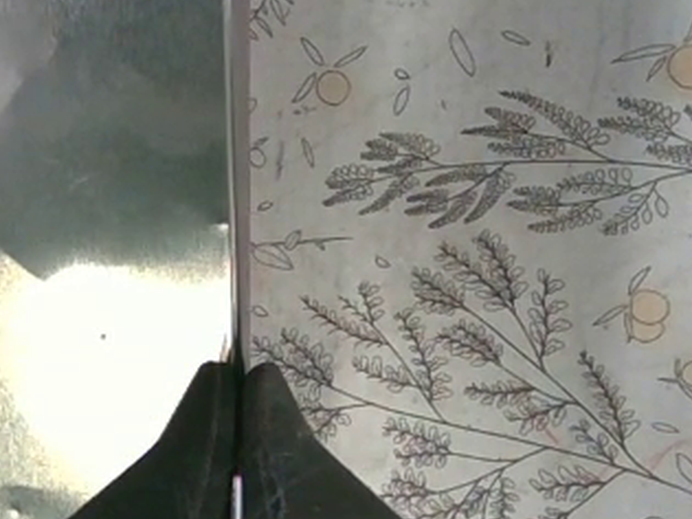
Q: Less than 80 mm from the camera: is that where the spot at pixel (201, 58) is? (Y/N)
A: N.
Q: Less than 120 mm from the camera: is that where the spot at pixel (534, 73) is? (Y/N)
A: N.
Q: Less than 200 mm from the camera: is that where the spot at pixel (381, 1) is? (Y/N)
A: N.
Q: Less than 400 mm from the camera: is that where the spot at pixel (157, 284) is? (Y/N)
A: Y.
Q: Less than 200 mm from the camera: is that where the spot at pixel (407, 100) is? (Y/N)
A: N.
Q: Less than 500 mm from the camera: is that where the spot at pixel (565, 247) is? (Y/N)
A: Y.
